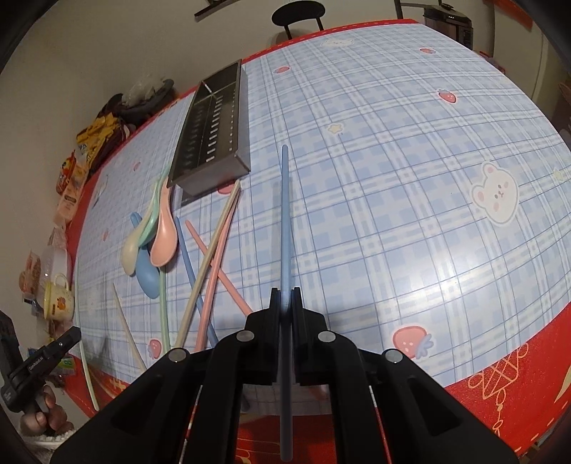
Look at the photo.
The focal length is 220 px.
Which of pixel (333, 79) and pixel (409, 81) is at the front, depth-wise? Tell me briefly. Pixel (409, 81), I think.
How far does the camera sit from pixel (128, 87), in mm? Roughly is fine. Tell me briefly. Looks like 828 millimetres.
Pick the nearer of pixel (290, 140) and pixel (168, 71). Answer in a sentence. Pixel (290, 140) is nearer the lens.
Would you say pixel (333, 75) lies more than 160 millimetres from where the camera is? yep
Please tell me the depth of pixel (265, 392) as seen from the camera. Give it in mm. Roughly is fine. Answer in a sentence. That's 145 millimetres.
what is distance between pixel (128, 87) and pixel (333, 79)
Give it in mm. Roughly is fine. Tell me briefly. roughly 1339 millimetres
Let me check the distance from pixel (409, 81) to pixel (290, 140). Give it in mm. Roughly is fine. Tell me briefly. Best guess: 190 millimetres.
Calculate the distance from pixel (265, 392) to pixel (333, 75). Give it in mm. Roughly is fine. Tell me briefly. 388 millimetres
